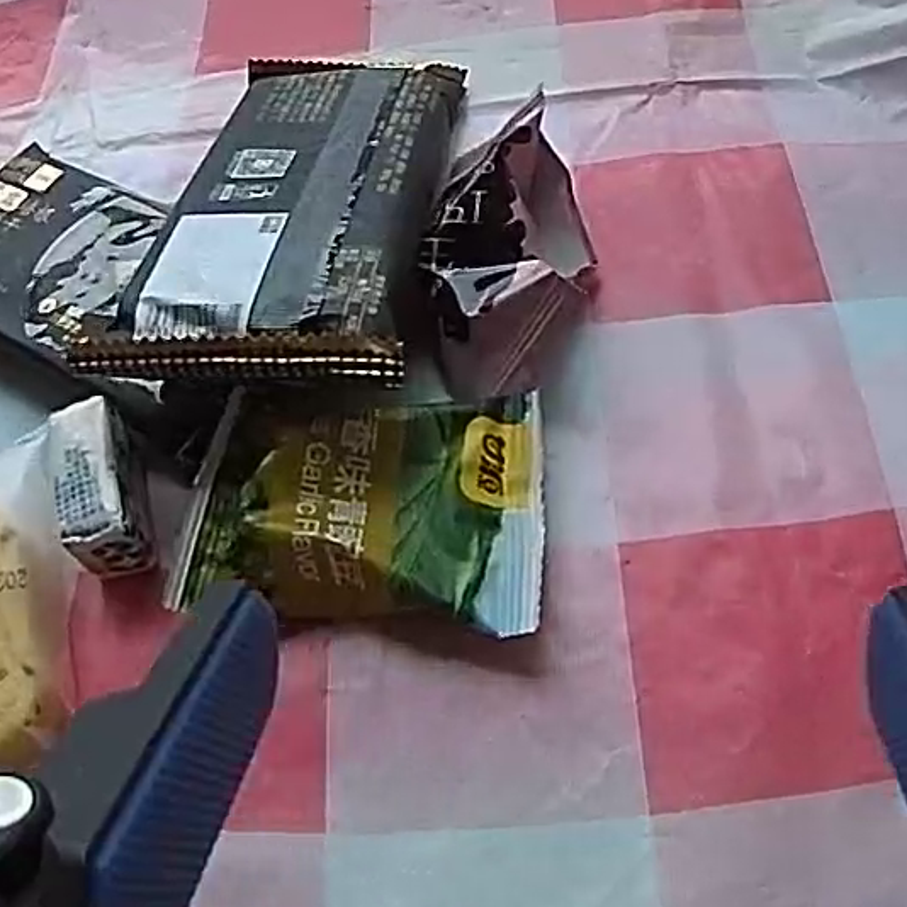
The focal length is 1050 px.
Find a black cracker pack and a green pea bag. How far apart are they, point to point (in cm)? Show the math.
Black cracker pack: pixel (279, 269), depth: about 20.3 cm
Green pea bag: pixel (345, 505), depth: about 19.0 cm
Offset in the image plane: about 4.7 cm
Depth offset = 20.3 - 19.0 = 1.3 cm
Distance = sqrt(offset in the image plane^2 + depth offset^2) = sqrt(4.7^2 + 1.3^2) = 4.9 cm
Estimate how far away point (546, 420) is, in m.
0.220
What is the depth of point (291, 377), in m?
0.189
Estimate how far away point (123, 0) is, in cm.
32.1
